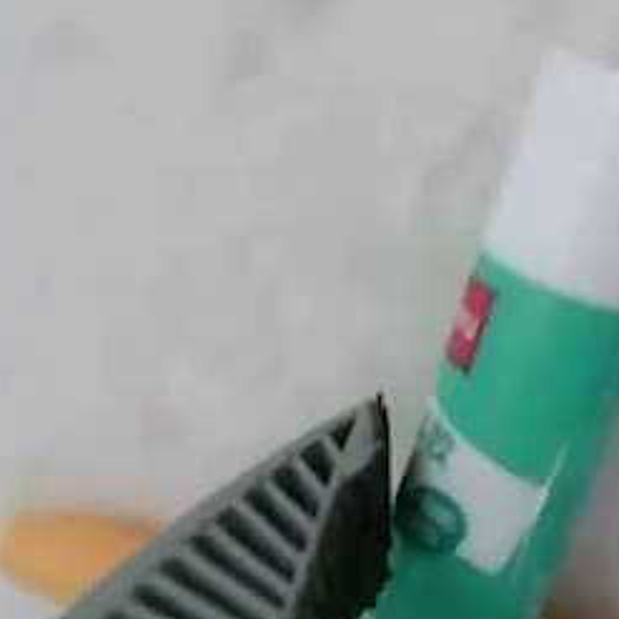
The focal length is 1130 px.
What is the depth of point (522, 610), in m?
0.136
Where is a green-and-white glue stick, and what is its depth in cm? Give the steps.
Position in the image: (602, 204)
Opposite edges: (427, 408), (597, 468)
Size in the image = √((597 − 427)² + (468 − 408)²) = 180 px
Physical size ≈ 2.1 cm
Distance = focal length × physical size ÷ size in the image = 1130 × 2.1 ÷ 180 = 13.2 cm
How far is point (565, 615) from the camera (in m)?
0.159
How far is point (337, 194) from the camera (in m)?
0.135
